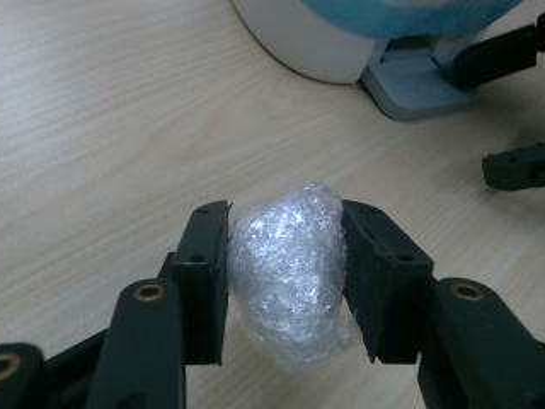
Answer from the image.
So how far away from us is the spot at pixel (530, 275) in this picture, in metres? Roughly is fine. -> about 0.17 metres
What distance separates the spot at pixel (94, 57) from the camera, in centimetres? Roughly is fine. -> about 21 centimetres
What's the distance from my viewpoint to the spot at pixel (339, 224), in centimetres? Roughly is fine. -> about 10 centimetres
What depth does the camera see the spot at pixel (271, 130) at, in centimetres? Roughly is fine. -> about 20 centimetres
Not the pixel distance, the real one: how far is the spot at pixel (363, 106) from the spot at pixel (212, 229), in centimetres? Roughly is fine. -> about 17 centimetres
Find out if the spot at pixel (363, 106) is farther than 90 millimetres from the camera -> yes
